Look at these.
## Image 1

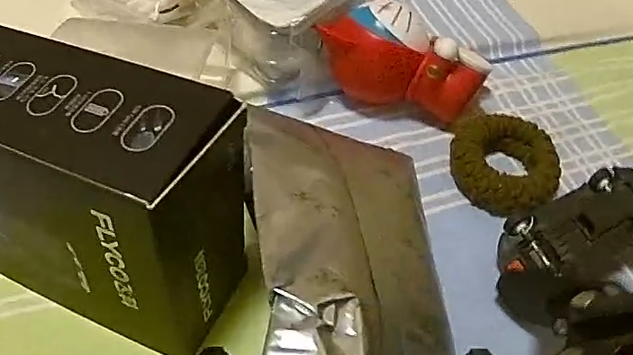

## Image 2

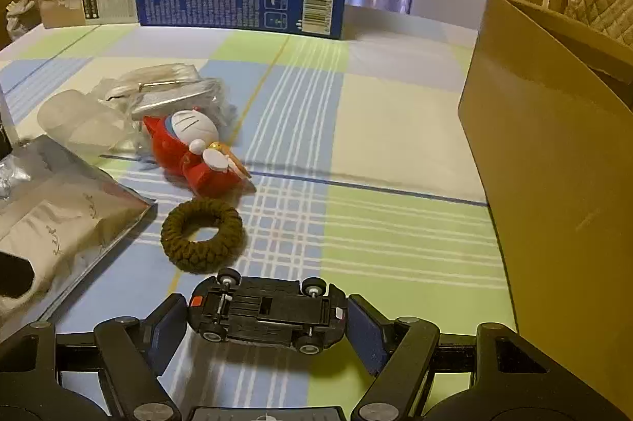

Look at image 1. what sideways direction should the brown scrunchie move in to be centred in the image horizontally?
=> left
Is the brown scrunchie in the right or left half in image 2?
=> left
